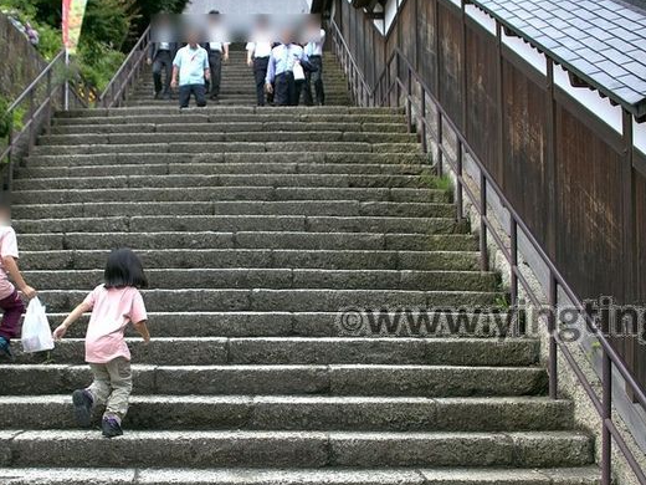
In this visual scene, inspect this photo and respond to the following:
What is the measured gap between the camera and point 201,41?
677 inches

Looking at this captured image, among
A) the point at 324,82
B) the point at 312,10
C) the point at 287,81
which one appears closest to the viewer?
the point at 287,81

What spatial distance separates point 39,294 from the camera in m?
7.60

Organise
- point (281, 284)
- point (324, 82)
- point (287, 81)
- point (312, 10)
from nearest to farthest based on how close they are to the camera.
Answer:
point (281, 284) < point (287, 81) < point (324, 82) < point (312, 10)

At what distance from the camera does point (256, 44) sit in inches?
654

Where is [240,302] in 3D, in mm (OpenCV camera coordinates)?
(-695, 506, 7644)

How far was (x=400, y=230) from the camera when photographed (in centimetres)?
909

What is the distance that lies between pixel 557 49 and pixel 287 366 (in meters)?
2.82

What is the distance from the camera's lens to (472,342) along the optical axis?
702cm

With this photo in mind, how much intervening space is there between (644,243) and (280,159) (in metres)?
5.61

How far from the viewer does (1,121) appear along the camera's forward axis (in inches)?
406

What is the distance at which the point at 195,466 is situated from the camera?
5.62 meters

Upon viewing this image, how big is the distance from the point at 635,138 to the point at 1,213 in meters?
4.25

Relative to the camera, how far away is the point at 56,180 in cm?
1011

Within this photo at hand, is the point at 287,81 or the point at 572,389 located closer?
the point at 572,389

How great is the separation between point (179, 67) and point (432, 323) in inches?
363

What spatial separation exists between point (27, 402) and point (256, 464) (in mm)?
1671

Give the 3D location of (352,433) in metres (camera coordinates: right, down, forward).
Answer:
(0.19, 1.25, 5.97)

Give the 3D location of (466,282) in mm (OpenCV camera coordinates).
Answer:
(1233, 358, 8111)

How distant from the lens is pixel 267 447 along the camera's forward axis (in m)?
5.71

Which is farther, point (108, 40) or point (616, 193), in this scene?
point (108, 40)

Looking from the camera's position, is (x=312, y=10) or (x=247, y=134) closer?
(x=247, y=134)

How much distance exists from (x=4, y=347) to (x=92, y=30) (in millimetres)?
16134
